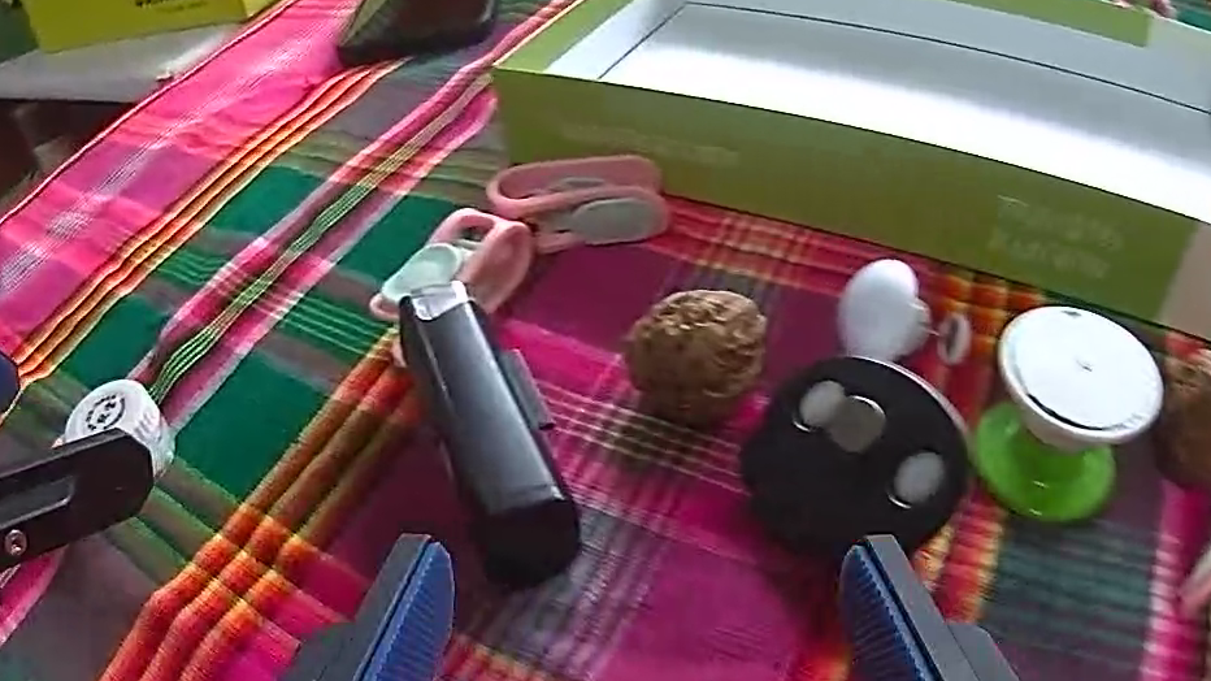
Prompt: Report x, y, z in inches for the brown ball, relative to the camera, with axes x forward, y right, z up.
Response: [6.3, 0.5, 0.0]

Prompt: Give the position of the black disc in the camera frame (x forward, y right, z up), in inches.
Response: [5.7, 1.6, -0.9]

